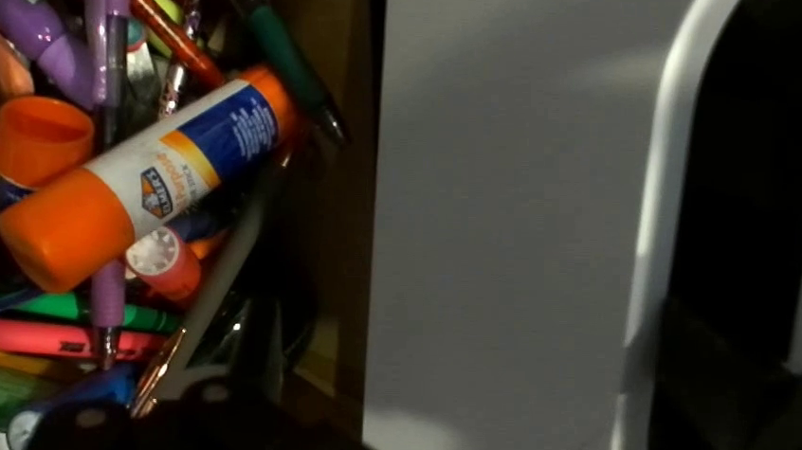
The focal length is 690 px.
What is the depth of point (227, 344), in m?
0.254
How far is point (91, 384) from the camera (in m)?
0.227
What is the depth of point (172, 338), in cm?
23.9
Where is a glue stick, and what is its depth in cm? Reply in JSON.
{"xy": [106, 205], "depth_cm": 19.2}
